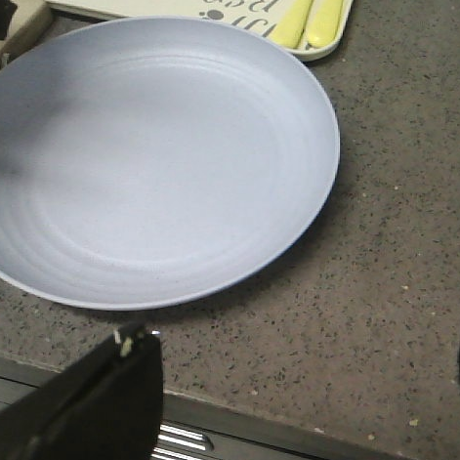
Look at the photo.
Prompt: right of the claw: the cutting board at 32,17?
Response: nope

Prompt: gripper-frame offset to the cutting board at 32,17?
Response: 0.203 meters left, 0.087 meters up and 0.293 meters forward

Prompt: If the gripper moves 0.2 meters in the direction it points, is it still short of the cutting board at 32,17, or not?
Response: yep

